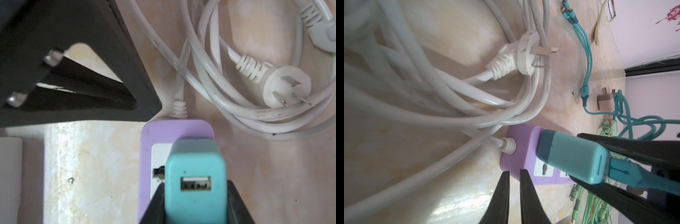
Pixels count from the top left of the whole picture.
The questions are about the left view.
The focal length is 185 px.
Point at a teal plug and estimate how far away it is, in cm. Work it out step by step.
Position in the image: (195, 187)
Endpoints: (164, 198), (226, 198)
Span in pixels = 226 - 164 = 62 px
True span ≈ 2.5 cm
Depth = focal length * true span / span in pixels = 185 * 2.5 / 62 = 7.5 cm
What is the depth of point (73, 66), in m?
0.103
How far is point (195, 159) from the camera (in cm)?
7.6
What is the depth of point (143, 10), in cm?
16.0
